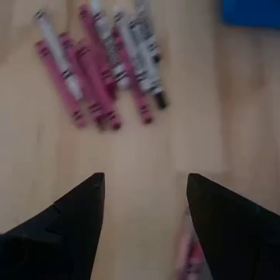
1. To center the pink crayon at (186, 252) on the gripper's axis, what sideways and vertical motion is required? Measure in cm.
3.3 centimetres to the right, 7.9 centimetres down
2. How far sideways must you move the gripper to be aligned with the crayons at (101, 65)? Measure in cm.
3.0 centimetres to the left
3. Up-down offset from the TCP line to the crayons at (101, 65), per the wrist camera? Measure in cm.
4.4 centimetres up
